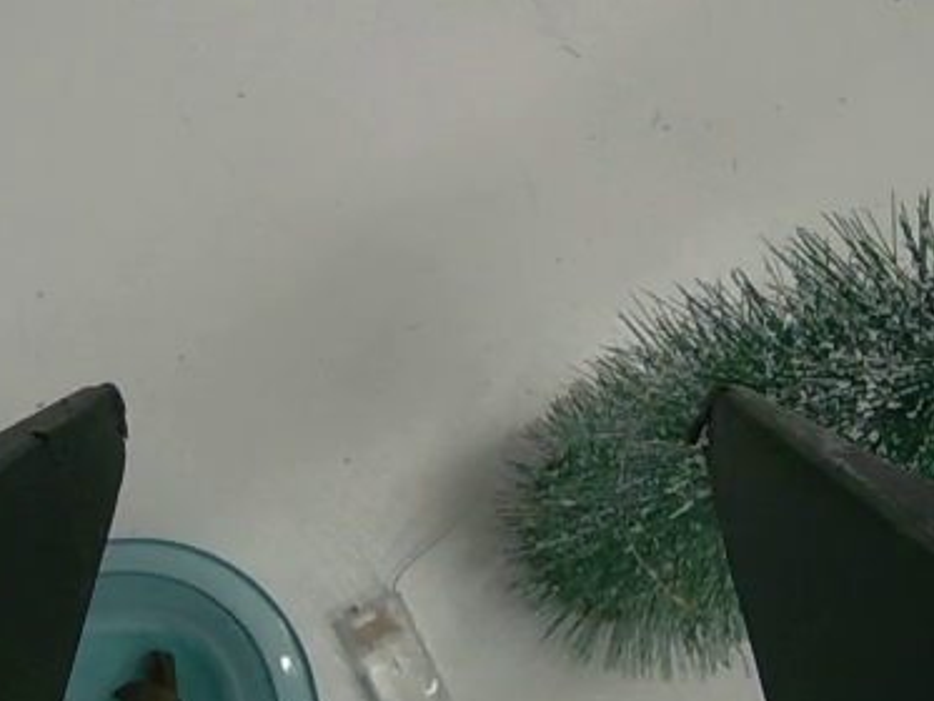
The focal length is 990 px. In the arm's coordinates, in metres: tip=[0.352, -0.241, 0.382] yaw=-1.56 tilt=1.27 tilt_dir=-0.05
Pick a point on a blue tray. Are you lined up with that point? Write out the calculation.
Blue tray: at (169, 597)
Going straight down, the gripper lands at: (283, 595)
Offset right in the image ≈ -0.053 m
Offset up in the image ≈ -0.005 m
Image right, in the arm's axes = (cos(yaw), sin(yaw)) = (cos(-1.56), sin(-1.56)) = (0.011, -1.000)
Image up, in the arm's axes = (-sin(yaw), cos(yaw)) = (1.000, 0.011)
Move = offset right × image right + offset up × image up = -0.053 × (0.011, -1.000) + (-0.005) × (1.000, 0.011) = (-0.006, 0.053) m
Target = tip + move = (0.352, -0.241) + (-0.006, 0.053) = (0.346, -0.188) m
Length of the move = √((-0.006)² + 0.053²) = 0.053 m
Lined up (within 0.02 m)? 0.053 ≥ 0.02, so no
